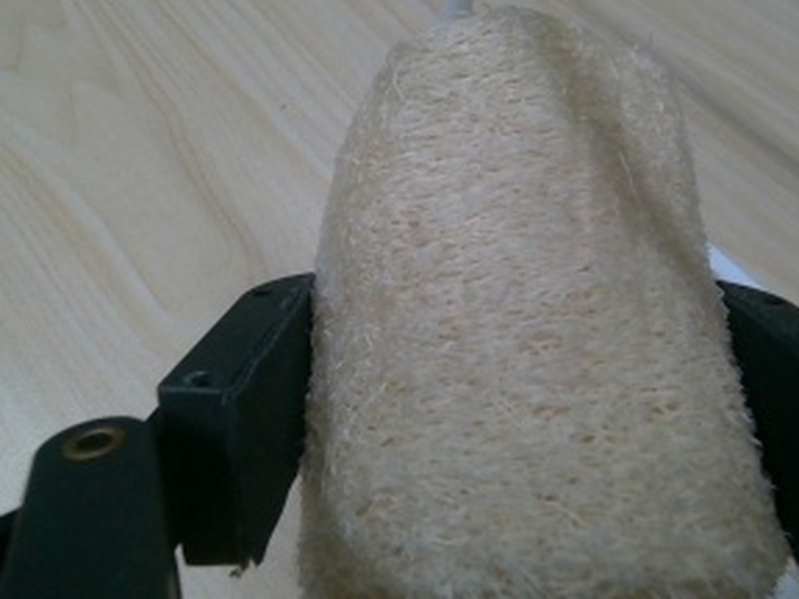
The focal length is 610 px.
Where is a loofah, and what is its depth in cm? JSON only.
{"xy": [514, 342], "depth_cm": 7.2}
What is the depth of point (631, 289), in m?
0.076
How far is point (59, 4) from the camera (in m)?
0.221
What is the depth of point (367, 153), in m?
0.091
